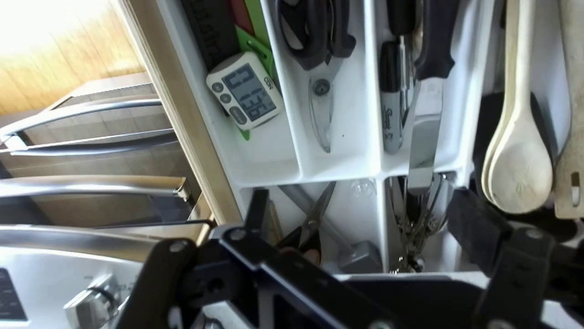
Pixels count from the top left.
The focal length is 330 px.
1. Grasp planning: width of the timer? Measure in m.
0.061
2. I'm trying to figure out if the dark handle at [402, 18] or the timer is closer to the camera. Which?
dark handle
